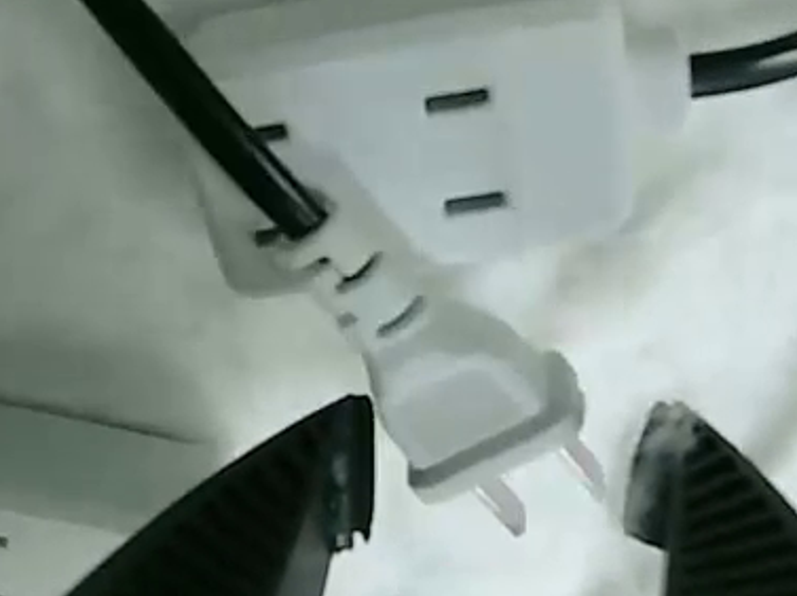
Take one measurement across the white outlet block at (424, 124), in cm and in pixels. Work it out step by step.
True span ≈ 4.2 cm
Opposite edges: (277, 152), (628, 86)
Apparent span = √((628 − 277)² + (152 − 86)²) = 357 px
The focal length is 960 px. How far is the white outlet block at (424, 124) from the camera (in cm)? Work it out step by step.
Distance from the camera = focal length × true span / apparent span = 960 × 4.2 / 357 = 11.3 cm
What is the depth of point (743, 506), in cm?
10.6
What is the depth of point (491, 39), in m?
0.107
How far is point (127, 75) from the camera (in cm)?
12.9
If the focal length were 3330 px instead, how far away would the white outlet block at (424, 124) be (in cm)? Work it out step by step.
Distance from the camera = focal length × true span / apparent span = 3330 × 4.2 / 357 = 39.2 cm
